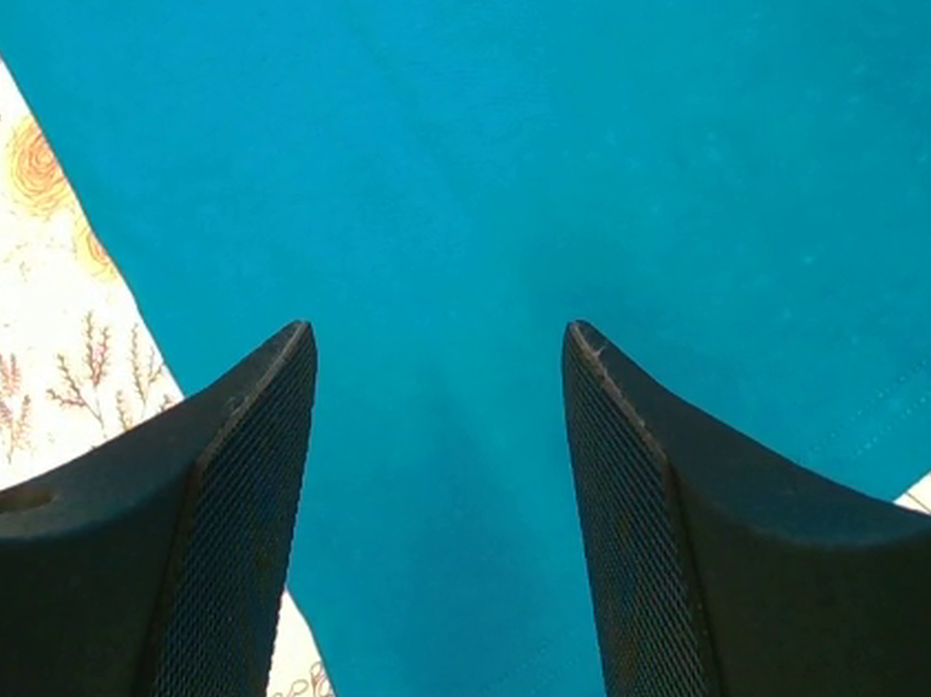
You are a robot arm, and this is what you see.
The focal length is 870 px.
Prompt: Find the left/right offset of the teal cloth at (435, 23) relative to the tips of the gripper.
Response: 0.2 cm to the left, roughly.

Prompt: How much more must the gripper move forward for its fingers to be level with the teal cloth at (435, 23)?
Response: The teal cloth at (435, 23): 13.8 cm.

